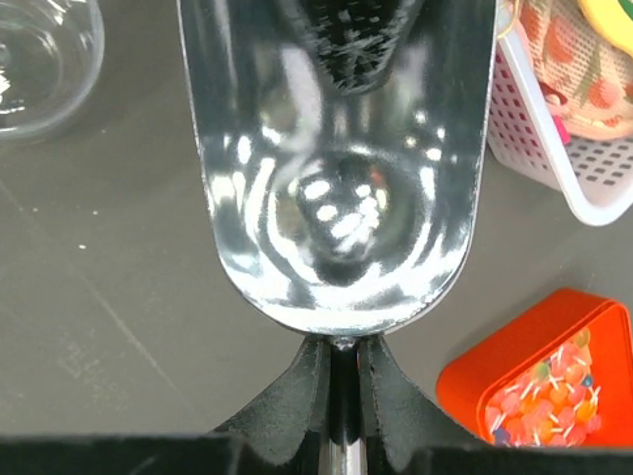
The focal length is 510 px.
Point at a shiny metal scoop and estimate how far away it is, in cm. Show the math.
Pixel: (343, 191)
Edge pixels: (198, 143), (484, 143)
Size in pixels = 484 − 198 = 286 px
Physical size ≈ 6.1 cm
Depth = focal length × physical size ÷ size in pixels = 510 × 6.1 ÷ 286 = 10.9 cm
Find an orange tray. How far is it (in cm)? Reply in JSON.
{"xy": [552, 380], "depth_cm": 50.8}
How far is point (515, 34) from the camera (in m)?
0.283
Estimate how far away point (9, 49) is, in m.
0.259
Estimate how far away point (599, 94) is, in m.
0.358
